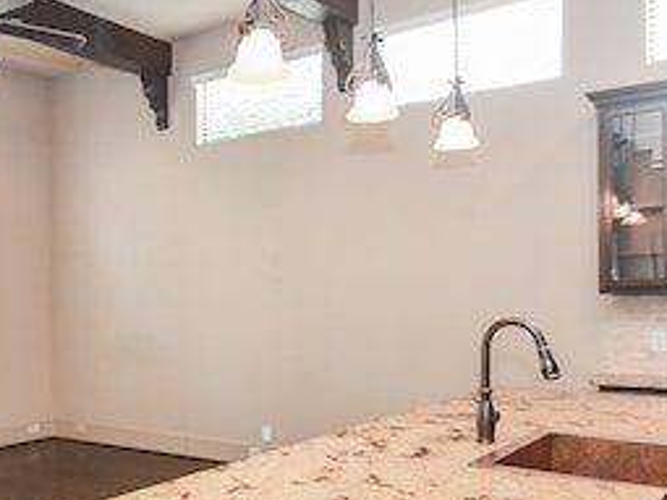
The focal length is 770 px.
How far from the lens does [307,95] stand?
6.16 m

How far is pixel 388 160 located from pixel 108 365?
10.4 feet

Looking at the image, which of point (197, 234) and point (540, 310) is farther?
point (197, 234)

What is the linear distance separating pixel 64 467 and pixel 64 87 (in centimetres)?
369

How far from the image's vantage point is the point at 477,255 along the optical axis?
5427 mm

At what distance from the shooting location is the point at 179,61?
6.67 m

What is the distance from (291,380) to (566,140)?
8.11ft

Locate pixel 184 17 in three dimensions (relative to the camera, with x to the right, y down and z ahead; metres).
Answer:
(-1.20, -1.84, 6.14)

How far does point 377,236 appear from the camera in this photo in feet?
18.8

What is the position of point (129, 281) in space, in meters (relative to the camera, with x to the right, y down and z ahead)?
(-1.86, 0.29, 6.85)

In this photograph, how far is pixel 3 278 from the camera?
676cm

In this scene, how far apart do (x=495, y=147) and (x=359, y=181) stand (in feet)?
3.07

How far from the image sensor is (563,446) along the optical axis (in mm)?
2745

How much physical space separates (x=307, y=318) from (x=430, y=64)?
1970 millimetres

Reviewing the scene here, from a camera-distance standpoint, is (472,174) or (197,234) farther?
(197,234)

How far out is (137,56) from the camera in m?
6.28

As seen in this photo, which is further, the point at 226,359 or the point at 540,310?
the point at 226,359

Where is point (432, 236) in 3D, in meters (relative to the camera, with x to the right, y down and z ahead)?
(0.61, -0.07, 5.56)

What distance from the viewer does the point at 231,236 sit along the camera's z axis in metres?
6.35

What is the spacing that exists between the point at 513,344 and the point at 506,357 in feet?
0.32

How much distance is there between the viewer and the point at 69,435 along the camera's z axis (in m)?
7.08
